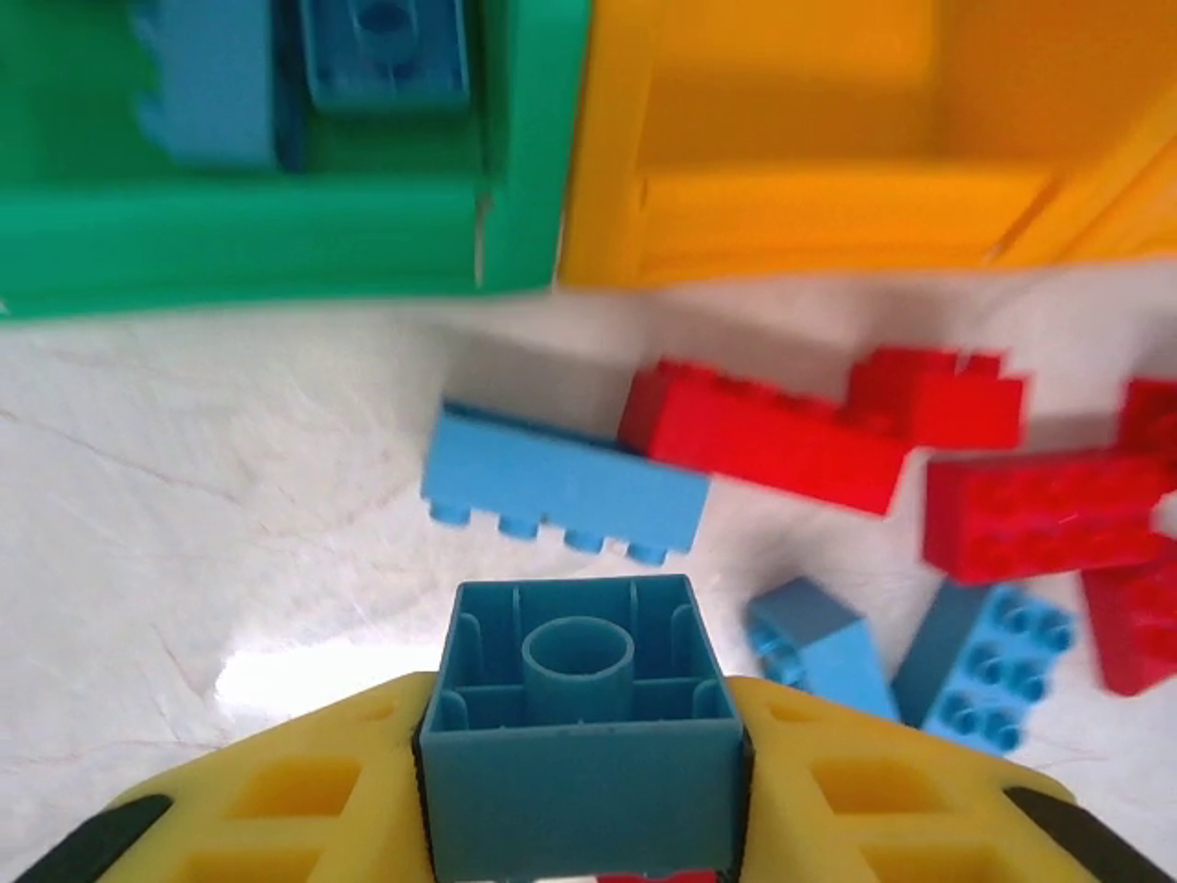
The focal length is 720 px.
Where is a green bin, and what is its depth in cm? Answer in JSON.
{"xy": [276, 240], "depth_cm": 13.3}
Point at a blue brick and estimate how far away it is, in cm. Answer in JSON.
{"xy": [585, 709], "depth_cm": 7.8}
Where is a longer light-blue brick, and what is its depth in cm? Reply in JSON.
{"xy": [561, 488], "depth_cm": 16.0}
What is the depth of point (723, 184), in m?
0.14
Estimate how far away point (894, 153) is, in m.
0.19
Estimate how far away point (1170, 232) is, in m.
0.17
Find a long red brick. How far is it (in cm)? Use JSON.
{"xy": [764, 438], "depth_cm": 16.7}
